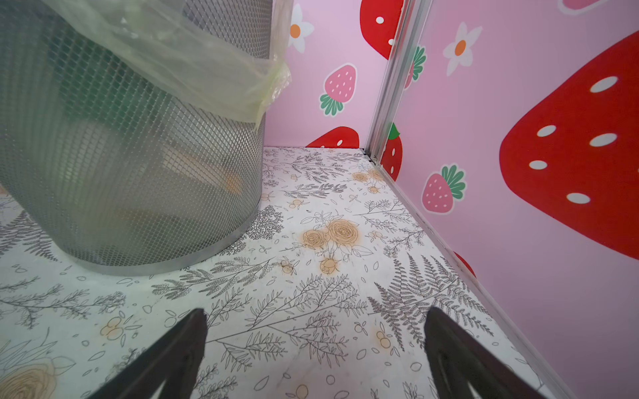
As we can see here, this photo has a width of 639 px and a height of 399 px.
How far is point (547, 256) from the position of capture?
23.5cm

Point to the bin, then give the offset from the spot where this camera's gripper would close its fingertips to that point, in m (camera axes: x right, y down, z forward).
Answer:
(137,166), offset (-0.121, -0.069, 0.056)

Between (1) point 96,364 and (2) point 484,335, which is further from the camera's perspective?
(2) point 484,335

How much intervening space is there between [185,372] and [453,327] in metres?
0.099

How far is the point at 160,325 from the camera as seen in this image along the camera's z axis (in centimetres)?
18.1

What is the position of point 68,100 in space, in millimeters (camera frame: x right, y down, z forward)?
(-129, -46, 116)

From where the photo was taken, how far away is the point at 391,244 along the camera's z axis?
28.7cm

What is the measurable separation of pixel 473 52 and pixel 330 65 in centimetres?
22.9

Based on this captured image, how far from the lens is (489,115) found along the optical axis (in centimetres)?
28.8

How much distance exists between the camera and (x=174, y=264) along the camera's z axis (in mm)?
211

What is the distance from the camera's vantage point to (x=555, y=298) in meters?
0.229

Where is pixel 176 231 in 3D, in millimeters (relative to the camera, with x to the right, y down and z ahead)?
(-120, 29, 193)

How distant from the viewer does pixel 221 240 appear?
234 millimetres

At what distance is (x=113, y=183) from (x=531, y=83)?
15.62 inches

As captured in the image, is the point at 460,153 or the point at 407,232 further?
the point at 460,153

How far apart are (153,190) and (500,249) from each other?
0.377m

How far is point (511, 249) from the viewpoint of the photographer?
268 millimetres

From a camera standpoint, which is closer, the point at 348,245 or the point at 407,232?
the point at 348,245
